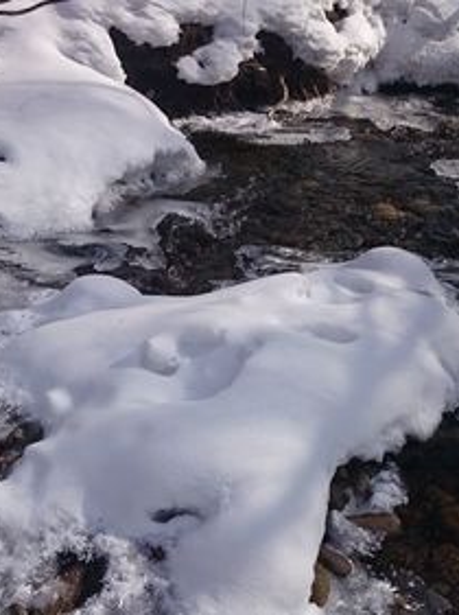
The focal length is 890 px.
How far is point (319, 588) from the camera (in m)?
2.597
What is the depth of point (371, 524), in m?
2.933
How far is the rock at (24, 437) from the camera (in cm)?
317.1
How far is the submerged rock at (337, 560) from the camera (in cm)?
271.7
